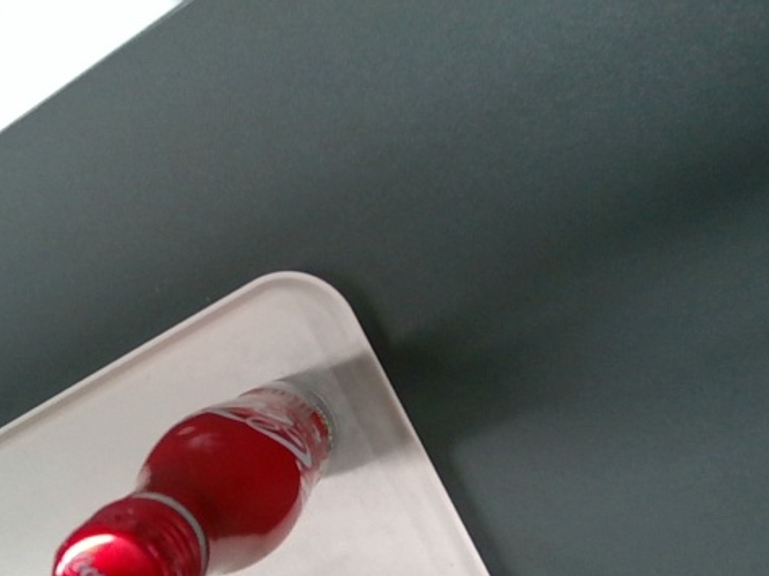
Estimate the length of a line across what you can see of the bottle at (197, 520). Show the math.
Actual size: about 3.7 cm
Opposite edges: (143, 466), (244, 567)
Size in pixels = sqrt((244 - 143)^2 + (567 - 466)^2) = 143 px
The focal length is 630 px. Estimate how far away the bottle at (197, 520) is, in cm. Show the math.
Depth = focal length * actual size / size in pixels = 630 * 3.7 / 143 = 16.3 cm
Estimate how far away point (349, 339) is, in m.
0.289
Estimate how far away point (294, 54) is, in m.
0.279
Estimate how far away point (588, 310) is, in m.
0.270
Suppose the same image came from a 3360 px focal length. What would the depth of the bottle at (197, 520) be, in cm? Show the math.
Depth = focal length * actual size / size in pixels = 3360 * 3.7 / 143 = 86.9 cm
